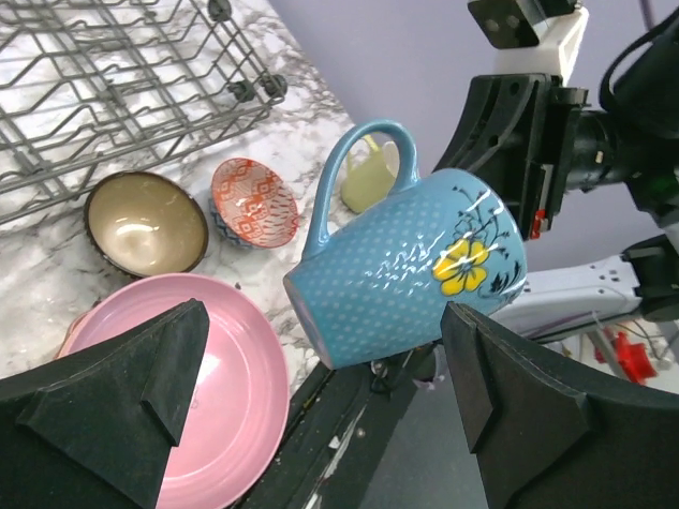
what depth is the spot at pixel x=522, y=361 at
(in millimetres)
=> Close to 89 mm.
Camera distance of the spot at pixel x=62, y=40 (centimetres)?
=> Approximately 46.7 cm.
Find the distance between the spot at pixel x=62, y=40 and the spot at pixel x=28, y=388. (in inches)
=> Estimated: 21.1 in.
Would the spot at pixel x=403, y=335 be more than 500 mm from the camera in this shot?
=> no
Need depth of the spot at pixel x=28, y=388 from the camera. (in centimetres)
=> 7.3 cm or so.
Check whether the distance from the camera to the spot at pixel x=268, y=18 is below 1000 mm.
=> yes
